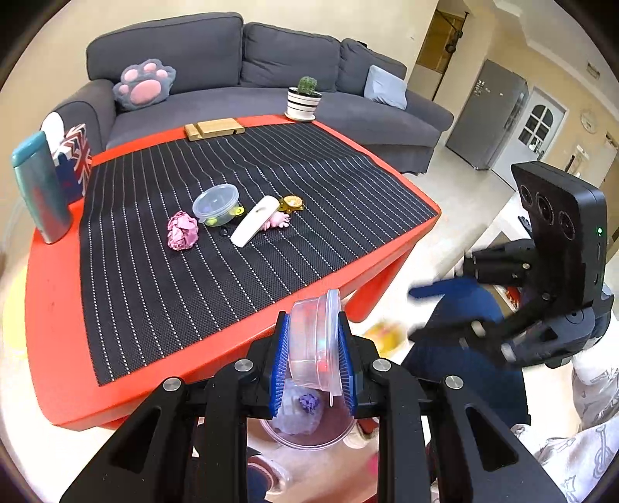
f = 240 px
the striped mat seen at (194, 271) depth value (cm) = 22.9
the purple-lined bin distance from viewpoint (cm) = 37.9
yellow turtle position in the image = (292, 203)
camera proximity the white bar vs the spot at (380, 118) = white bar
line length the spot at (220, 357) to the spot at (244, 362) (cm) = 12.9
